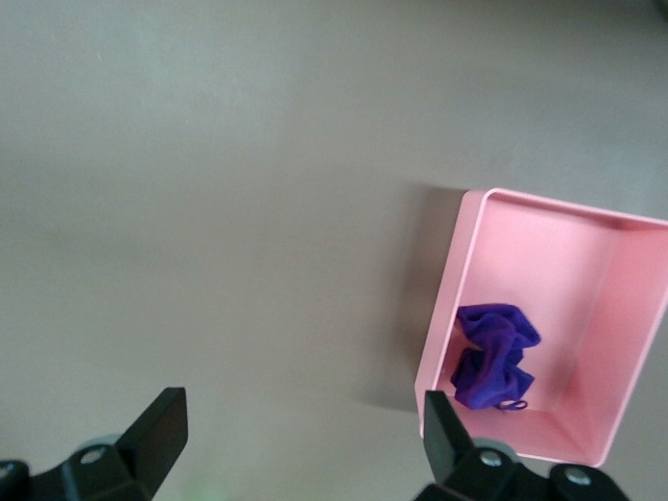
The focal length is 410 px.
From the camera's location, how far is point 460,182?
53.1cm

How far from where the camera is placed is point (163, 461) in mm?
129

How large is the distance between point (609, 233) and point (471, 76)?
28.2 centimetres

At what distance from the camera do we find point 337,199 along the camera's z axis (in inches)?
21.15

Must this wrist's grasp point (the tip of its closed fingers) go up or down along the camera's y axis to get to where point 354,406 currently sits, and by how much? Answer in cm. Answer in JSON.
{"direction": "down", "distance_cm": 17.3}

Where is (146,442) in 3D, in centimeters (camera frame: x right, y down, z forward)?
(-5.6, 5.6, 11.7)

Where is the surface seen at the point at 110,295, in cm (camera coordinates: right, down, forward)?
(-32.2, 6.2, 57.1)

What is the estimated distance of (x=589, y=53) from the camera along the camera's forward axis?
0.494 m

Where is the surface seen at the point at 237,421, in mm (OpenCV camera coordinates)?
(-152, 259, 615)

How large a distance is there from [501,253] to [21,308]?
68.4cm

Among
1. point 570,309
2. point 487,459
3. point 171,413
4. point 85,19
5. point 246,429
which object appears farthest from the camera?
point 246,429

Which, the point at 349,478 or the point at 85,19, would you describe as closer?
the point at 85,19

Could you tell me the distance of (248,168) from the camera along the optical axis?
1.736 ft

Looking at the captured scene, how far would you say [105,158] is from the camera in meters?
0.527

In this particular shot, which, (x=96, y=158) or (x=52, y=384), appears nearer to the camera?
(x=96, y=158)

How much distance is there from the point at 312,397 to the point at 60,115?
0.516 metres

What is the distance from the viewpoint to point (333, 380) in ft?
1.961

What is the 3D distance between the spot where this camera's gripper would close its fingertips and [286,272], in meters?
0.402

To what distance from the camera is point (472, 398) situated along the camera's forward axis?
52.3 cm

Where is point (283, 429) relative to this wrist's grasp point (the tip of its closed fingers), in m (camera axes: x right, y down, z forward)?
(-0.071, 0.213, 0.454)

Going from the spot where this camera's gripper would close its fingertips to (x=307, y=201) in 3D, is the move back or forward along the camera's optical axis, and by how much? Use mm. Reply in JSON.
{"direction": "forward", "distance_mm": 374}

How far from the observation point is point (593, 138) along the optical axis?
1.696 feet

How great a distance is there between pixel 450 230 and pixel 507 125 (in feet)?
0.495

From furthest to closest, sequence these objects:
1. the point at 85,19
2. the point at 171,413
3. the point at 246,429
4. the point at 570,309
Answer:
1. the point at 246,429
2. the point at 570,309
3. the point at 85,19
4. the point at 171,413

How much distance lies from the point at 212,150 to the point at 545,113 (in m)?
0.430

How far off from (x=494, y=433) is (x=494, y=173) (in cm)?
34.6
